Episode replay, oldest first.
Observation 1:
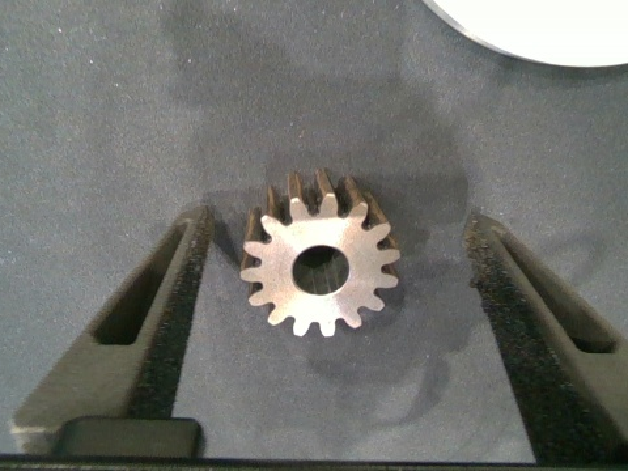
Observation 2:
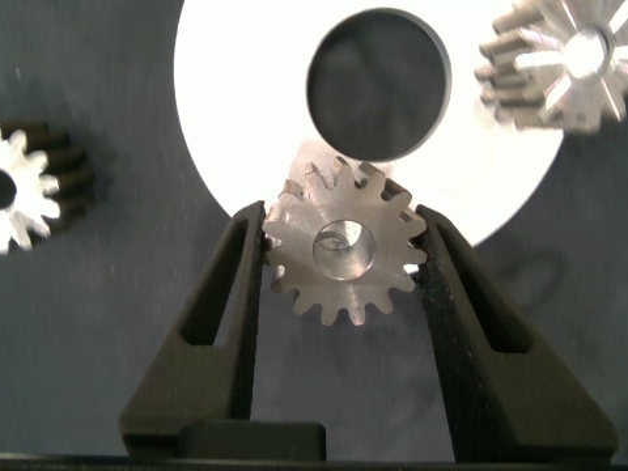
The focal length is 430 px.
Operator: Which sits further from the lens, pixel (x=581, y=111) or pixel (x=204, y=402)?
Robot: Pixel (x=581, y=111)
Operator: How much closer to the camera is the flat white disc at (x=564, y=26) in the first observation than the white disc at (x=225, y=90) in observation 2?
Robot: 3.2 cm
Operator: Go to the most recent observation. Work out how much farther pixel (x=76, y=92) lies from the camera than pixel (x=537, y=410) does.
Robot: 7.4 cm
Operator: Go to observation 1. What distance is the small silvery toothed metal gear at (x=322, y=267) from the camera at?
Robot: 12.7 cm
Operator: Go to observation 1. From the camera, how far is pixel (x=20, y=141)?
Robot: 11.4 cm
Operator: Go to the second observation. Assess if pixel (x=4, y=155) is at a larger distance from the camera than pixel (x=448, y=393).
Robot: Yes
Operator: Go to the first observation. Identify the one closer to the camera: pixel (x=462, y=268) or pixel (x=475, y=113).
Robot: Pixel (x=475, y=113)
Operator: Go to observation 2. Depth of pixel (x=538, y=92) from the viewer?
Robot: 12.0 cm
